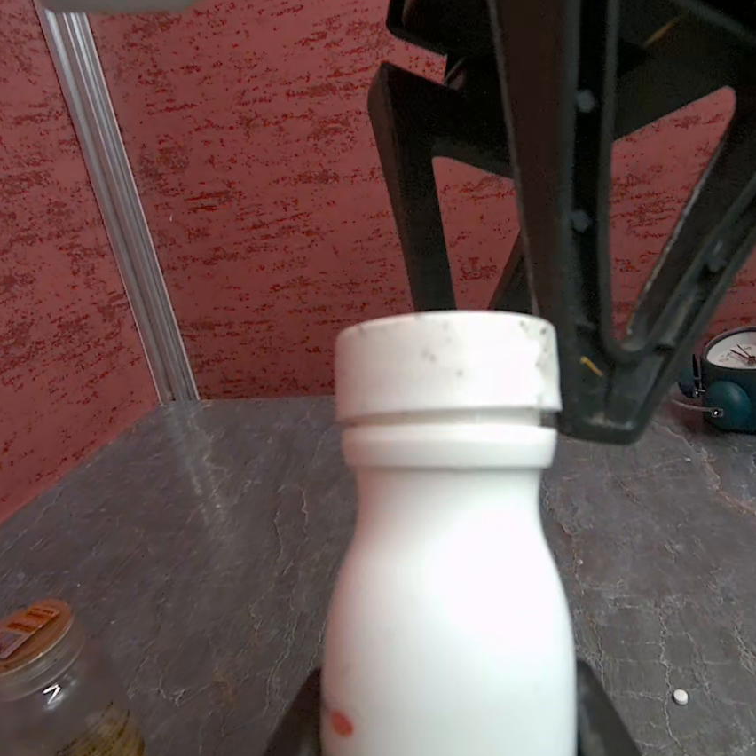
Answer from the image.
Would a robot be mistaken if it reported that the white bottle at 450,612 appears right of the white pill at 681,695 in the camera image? yes
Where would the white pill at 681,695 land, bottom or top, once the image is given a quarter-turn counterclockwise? top
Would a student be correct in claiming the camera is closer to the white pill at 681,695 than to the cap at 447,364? no
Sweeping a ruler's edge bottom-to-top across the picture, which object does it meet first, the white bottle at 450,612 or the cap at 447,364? the white bottle
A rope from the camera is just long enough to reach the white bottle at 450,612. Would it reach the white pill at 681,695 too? no
